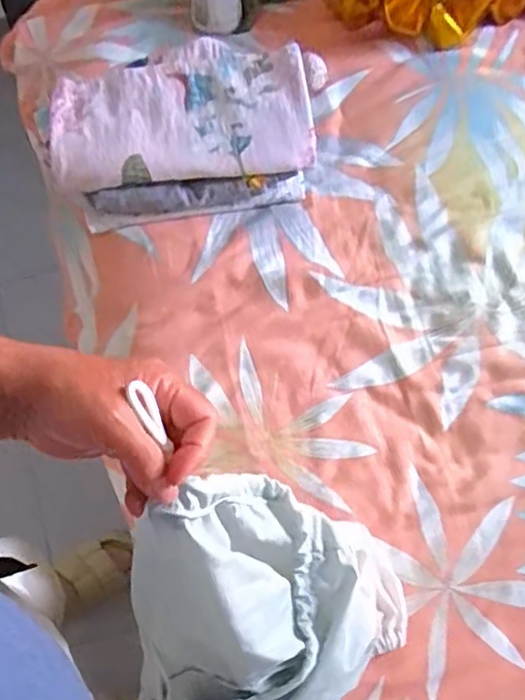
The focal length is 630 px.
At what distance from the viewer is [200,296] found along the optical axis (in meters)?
0.752

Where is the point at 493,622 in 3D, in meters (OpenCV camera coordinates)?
(0.250, 0.299, 0.646)

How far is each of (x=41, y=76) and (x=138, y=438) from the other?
0.692 m

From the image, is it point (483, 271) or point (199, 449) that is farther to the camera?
point (483, 271)

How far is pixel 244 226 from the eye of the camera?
2.586 ft

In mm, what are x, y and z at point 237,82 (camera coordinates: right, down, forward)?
(-29, -279, 761)

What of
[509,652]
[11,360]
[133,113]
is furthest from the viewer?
[133,113]

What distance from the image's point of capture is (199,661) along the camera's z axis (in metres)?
0.495

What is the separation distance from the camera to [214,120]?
749mm

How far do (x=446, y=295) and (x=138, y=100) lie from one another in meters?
0.411

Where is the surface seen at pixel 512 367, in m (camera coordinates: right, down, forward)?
(0.289, 0.030, 0.747)

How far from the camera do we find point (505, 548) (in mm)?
674

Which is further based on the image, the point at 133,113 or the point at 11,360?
the point at 133,113

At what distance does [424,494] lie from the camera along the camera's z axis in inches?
27.30

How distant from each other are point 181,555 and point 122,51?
657mm

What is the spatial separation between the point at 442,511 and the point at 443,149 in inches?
17.43

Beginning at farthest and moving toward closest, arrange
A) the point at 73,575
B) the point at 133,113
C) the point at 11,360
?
the point at 73,575 > the point at 133,113 > the point at 11,360

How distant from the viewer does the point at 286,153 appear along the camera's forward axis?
75.3cm

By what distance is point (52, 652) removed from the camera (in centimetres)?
31.3

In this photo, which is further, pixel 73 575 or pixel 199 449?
pixel 73 575

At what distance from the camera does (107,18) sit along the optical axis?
0.882 metres

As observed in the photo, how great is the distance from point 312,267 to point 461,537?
354 mm

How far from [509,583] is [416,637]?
120mm
